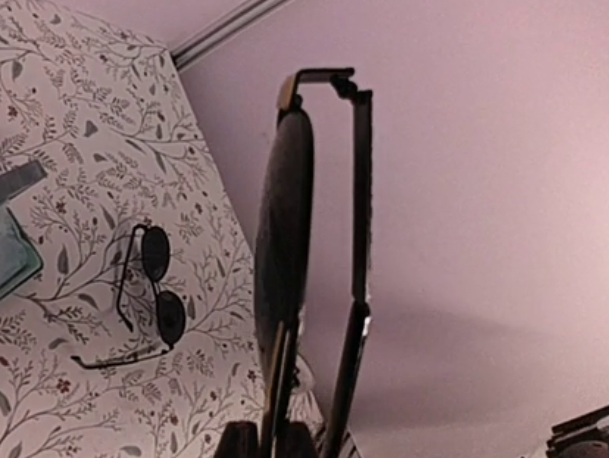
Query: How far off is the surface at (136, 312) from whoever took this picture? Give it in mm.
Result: 512
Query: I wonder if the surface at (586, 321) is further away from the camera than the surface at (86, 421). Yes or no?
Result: yes
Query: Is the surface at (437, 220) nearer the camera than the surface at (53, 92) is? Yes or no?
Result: no
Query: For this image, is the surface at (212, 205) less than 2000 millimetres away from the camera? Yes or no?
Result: yes
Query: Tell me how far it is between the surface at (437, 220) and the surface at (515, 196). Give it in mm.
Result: 129
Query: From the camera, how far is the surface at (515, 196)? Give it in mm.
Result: 729
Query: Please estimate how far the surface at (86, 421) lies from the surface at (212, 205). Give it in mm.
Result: 419
